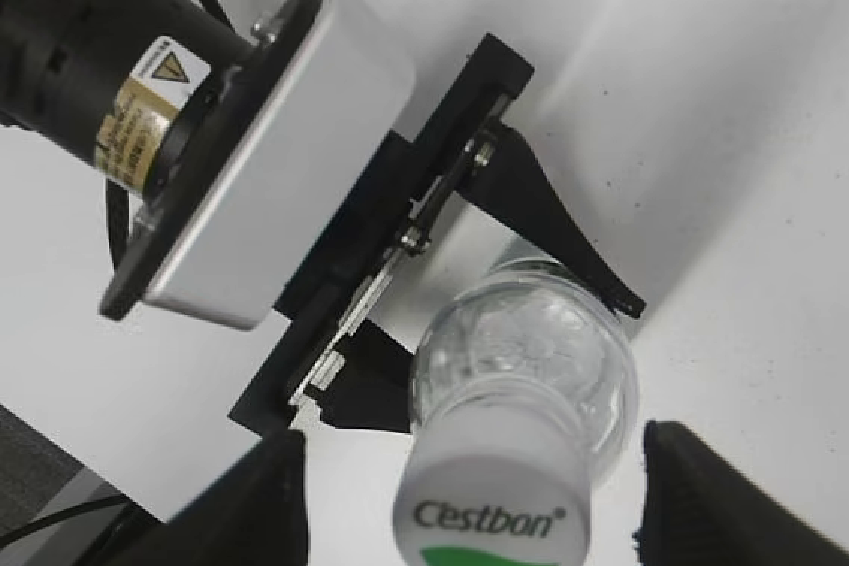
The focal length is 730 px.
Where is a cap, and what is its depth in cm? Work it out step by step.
Pixel: (489, 523)
Edges: (400, 486), (589, 518)
Apparent span = √((589 - 400)² + (518 - 486)²) = 192 px
Physical span ≈ 3.0 cm
Depth = focal length × physical span / apparent span = 730 × 3.0 / 192 = 11.4 cm
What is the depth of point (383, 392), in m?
0.230
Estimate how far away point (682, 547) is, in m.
0.099
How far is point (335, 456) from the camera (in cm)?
32.3
